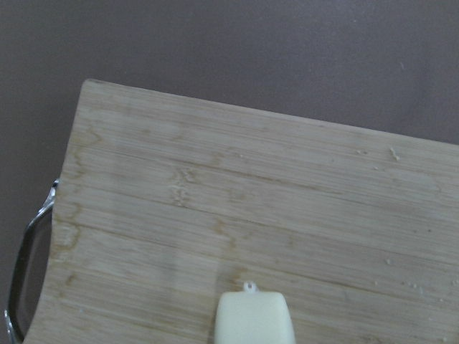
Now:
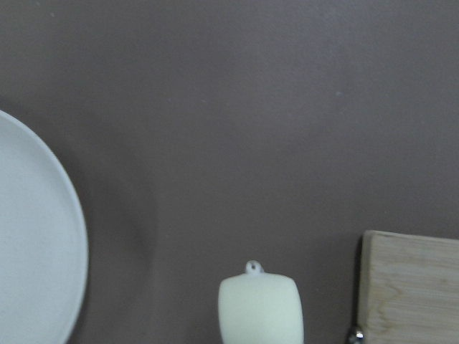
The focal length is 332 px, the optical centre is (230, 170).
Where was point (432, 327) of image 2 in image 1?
[127, 177]
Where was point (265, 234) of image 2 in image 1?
[4, 86]
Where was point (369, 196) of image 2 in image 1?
[109, 54]
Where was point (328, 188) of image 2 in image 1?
[71, 45]
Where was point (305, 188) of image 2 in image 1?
[49, 43]
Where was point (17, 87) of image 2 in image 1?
out of view
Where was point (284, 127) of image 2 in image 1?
out of view
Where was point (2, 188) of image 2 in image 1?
out of view
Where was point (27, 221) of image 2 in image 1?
out of view
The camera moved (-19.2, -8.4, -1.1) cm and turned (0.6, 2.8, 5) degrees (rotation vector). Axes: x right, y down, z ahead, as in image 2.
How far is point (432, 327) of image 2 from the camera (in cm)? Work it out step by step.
Match in image 1: (127, 177)
Lens distortion: small
With the camera's turn undone = (127, 177) rotated by (-0.6, -2.8, -5) degrees = (110, 190)
Parallax in x = 110 - 432 = -322 px
Pixels from centre = 110 - 230 = -120 px
Depth = (focal length * move right - pixels from centre * move ahead) / parallax = (332 * (-19.2) - (-120) * (-1.1)) / (-322) = (-6374.4 - 132) / (-322) = -6506.4 / (-322) = 20.2 cm
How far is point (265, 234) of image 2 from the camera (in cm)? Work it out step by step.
Match in image 1: (4, 86)
Lens distortion: small
With the camera's turn undone = (4, 86) rotated by (-0.6, -2.8, -5) degrees = (-27, 108)
Parallax in x = -27 - 265 = -292 px
Pixels from centre = -27 - 230 = -257 px
Depth = (focal length * move right - pixels from centre * move ahead) / parallax = (332 * (-19.2) - (-257) * (-1.1)) / (-292) = (-6374.4 - 282.7) / (-292) = -6657.1 / (-292) = 22.8 cm
